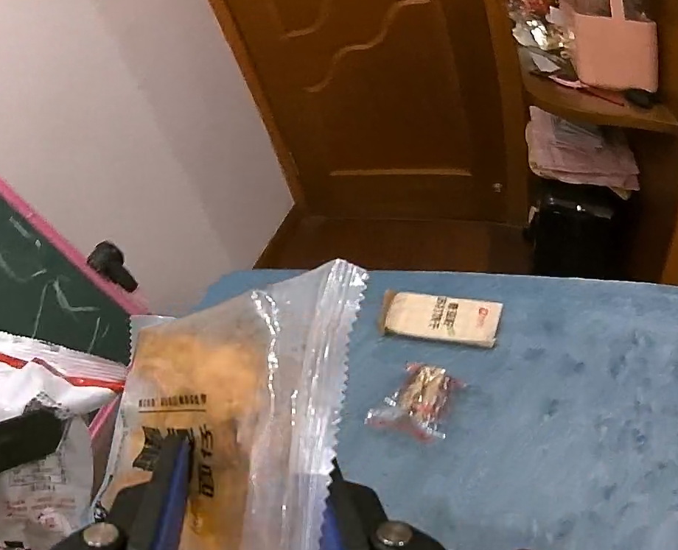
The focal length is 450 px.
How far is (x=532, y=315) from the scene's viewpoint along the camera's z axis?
1.453 ft

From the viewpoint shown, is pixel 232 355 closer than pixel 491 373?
Yes

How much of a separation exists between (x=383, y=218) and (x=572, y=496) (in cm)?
150.3

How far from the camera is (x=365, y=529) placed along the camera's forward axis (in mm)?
77

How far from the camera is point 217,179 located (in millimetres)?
1393

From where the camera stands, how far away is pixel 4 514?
0.410ft

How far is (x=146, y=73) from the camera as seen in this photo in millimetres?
1076

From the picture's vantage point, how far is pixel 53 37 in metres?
0.792

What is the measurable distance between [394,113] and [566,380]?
1.244 m

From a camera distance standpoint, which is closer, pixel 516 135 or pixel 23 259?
pixel 23 259

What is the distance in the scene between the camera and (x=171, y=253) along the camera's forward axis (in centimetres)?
122.6

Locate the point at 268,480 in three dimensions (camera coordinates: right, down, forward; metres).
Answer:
(-0.015, 0.048, 0.096)

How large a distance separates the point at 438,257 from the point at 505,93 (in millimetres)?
599

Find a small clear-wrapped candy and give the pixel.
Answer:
(416, 404)

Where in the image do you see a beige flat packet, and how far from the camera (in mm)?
[443,319], 454 mm

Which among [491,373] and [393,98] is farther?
[393,98]

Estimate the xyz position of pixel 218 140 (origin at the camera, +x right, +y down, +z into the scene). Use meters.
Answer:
(-0.373, -0.442, 1.382)

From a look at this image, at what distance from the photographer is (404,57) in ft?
4.222

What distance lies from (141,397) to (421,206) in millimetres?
1598
